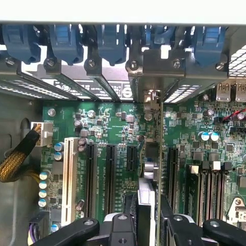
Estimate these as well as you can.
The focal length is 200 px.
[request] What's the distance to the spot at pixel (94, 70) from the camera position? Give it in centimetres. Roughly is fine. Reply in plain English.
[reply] From the lens, the spot at pixel (94, 70) is about 10 cm away.
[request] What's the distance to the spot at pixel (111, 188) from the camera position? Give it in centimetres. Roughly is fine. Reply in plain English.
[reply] From the lens, the spot at pixel (111, 188) is about 21 cm away.
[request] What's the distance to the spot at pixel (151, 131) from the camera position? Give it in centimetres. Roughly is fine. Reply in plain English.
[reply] From the lens, the spot at pixel (151, 131) is about 21 cm away.
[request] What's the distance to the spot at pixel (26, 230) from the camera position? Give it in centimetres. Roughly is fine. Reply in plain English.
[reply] From the lens, the spot at pixel (26, 230) is about 20 cm away.
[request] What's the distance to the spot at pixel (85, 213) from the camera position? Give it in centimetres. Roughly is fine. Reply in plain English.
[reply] From the lens, the spot at pixel (85, 213) is about 21 cm away.
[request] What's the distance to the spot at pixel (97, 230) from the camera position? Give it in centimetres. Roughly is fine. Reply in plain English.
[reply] From the lens, the spot at pixel (97, 230) is about 10 cm away.
